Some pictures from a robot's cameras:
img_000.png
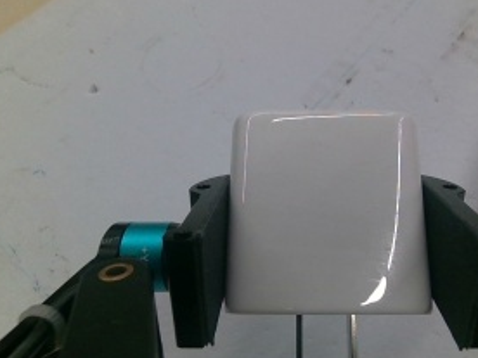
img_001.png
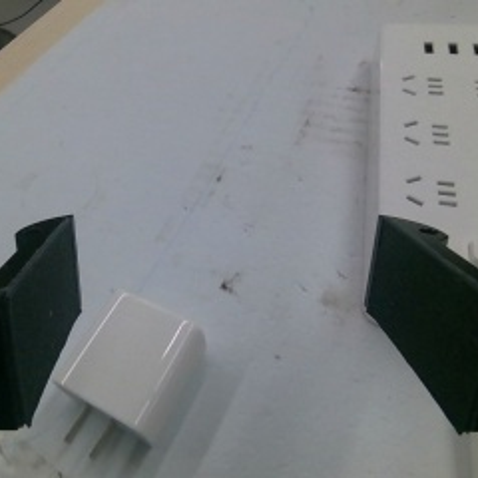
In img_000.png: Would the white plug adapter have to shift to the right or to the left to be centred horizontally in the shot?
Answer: left
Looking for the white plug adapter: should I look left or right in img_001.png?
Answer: left
